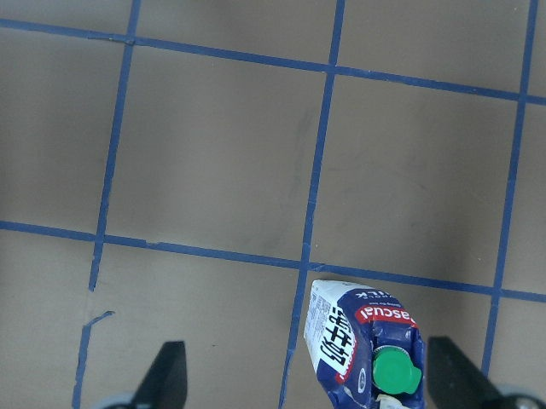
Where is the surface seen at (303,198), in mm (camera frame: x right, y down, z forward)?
(30, -4, 473)

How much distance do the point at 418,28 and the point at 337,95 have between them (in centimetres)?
12.8

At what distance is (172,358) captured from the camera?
12.9 centimetres

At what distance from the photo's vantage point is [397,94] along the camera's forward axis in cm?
47.5

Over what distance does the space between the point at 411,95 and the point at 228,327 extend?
35.6cm

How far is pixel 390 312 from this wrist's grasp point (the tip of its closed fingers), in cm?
17.4

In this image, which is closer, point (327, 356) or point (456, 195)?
point (327, 356)

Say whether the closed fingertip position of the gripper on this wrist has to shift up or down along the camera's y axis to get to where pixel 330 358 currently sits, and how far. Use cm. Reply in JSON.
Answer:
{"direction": "down", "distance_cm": 8.0}

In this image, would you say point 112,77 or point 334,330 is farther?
point 112,77

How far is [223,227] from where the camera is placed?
471 mm

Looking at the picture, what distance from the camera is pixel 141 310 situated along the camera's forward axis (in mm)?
469

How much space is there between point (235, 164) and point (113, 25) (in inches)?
8.60

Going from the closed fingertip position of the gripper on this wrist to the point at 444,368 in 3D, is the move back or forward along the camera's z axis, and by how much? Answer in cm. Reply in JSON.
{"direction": "back", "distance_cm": 2.8}

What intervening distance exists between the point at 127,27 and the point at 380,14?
0.303 meters

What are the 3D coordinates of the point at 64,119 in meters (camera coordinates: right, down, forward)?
(-0.253, -0.097, 0.466)

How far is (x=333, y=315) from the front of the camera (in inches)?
14.41

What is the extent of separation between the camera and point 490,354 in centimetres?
48.0

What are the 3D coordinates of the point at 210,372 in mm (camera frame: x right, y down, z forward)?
(-81, 205, 471)

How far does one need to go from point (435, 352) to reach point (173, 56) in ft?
1.438

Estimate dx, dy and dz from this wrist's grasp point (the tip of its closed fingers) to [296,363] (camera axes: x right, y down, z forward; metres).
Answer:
(0.011, 0.135, 0.315)

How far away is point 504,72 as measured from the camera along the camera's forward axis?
0.478 meters

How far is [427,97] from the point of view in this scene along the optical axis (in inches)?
18.74

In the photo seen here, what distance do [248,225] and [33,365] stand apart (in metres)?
0.305

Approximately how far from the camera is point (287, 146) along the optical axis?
47.2 cm
